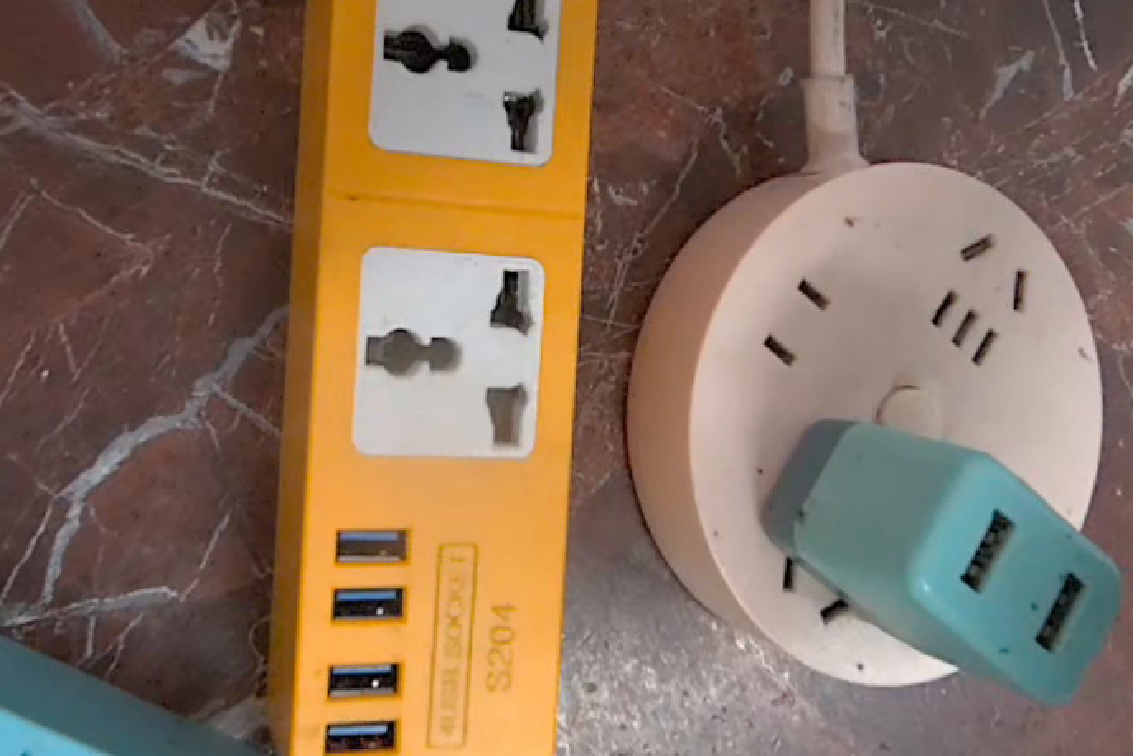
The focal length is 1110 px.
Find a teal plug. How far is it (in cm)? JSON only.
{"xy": [914, 525], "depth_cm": 17.8}
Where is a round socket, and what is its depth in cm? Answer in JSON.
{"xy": [871, 291], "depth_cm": 22.4}
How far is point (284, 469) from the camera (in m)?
0.205
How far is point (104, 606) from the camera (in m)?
0.208
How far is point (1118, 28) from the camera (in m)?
0.278
